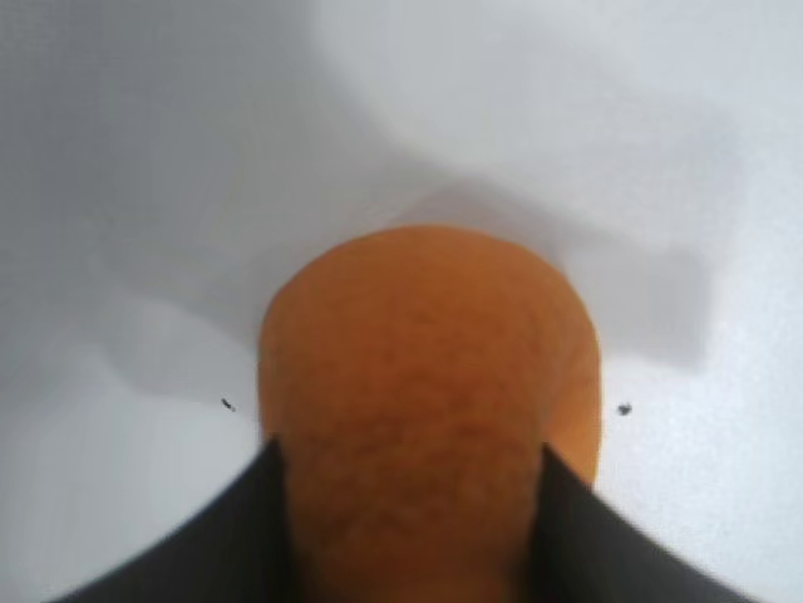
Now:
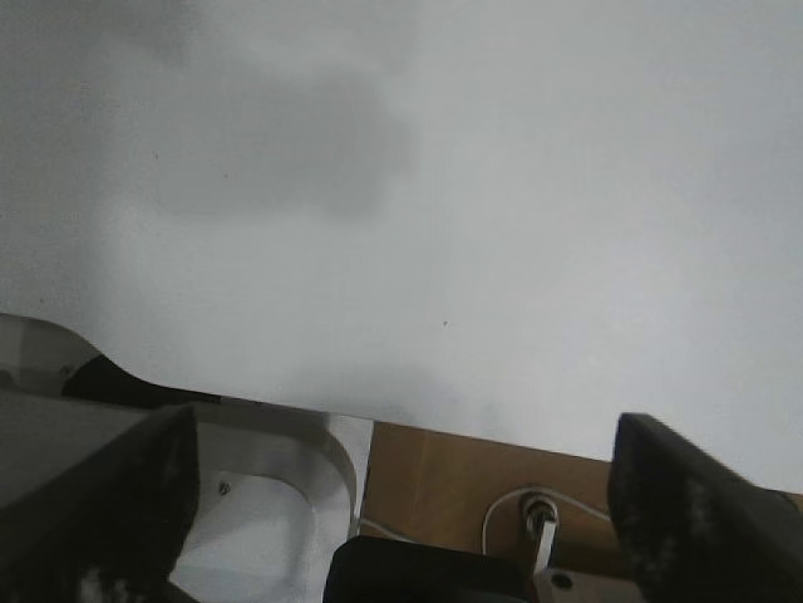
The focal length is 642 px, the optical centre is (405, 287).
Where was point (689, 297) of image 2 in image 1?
out of view
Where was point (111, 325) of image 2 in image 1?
out of view
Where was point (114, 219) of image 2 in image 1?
out of view
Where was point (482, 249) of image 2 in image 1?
out of view
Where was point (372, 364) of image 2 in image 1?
out of view
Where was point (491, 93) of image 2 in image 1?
out of view
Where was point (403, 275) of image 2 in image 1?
out of view
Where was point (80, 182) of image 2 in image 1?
out of view
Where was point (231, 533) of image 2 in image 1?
out of view
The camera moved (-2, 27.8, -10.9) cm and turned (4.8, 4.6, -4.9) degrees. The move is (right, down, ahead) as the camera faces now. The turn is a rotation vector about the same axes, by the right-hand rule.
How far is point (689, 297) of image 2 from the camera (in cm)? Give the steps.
In image 1: out of view, so can't triangulate
Depth ≈ 30.1 cm
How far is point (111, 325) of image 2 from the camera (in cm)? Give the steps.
In image 1: out of view, so can't triangulate
Depth ≈ 32.2 cm
